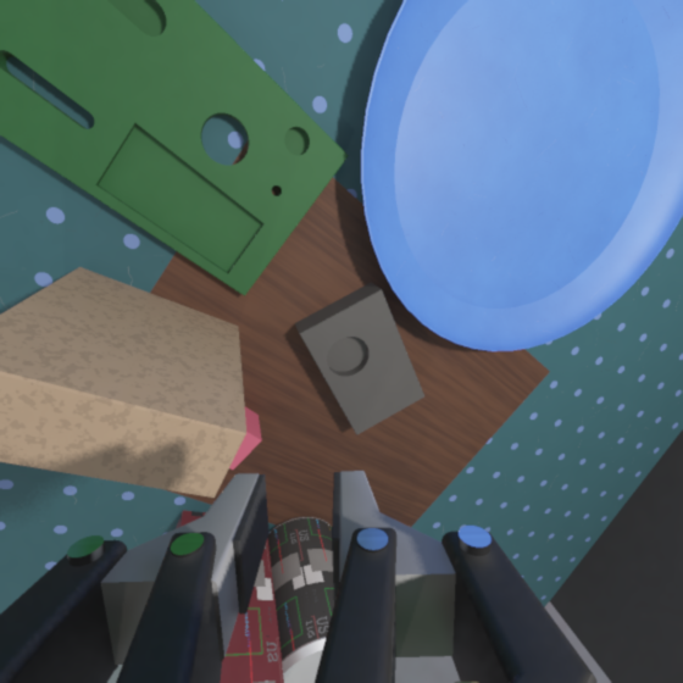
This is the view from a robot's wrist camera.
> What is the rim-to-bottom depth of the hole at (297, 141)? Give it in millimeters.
6
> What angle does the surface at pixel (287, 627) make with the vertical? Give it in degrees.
0
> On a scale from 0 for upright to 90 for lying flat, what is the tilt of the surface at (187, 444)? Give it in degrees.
90
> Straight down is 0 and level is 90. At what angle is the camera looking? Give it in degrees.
28
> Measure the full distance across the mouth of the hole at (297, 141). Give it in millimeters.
15
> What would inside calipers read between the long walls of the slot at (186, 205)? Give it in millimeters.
39
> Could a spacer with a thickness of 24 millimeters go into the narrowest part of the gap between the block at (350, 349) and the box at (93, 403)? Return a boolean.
True
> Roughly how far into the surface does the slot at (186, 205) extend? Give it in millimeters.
5
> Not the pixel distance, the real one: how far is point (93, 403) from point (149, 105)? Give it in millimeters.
157
